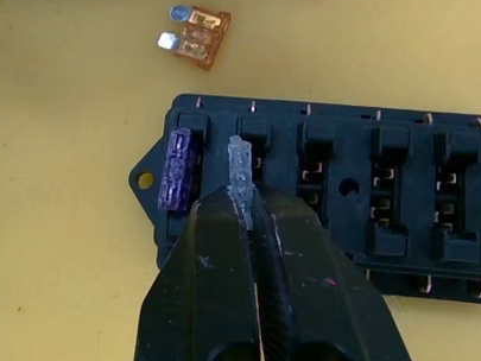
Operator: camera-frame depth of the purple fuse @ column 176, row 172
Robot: 11.9 cm.
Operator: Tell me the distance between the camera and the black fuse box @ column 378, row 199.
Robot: 12.6 cm.
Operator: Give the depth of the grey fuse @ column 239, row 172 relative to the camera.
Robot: 10.3 cm.
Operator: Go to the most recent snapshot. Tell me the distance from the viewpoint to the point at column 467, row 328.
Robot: 13.4 cm.
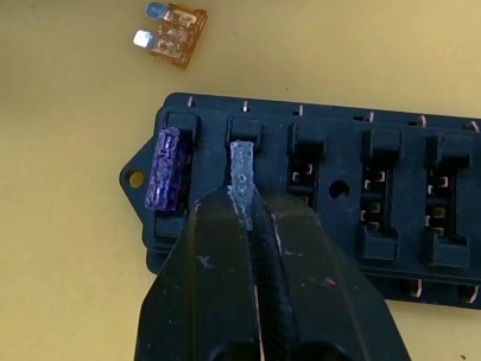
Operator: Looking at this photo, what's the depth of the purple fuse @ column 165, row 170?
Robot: 11.6 cm.
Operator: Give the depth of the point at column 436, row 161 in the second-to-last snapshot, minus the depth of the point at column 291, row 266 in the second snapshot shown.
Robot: 5.8 cm.
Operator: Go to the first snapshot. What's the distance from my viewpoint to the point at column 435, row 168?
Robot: 12.7 cm.
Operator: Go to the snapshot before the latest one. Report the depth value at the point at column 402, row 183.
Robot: 12.5 cm.
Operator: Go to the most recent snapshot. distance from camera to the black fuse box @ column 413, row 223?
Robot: 12.0 cm.
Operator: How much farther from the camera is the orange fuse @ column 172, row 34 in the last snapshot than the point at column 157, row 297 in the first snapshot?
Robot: 7.3 cm.
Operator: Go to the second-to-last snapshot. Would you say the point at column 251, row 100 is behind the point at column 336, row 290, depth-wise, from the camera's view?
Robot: Yes.
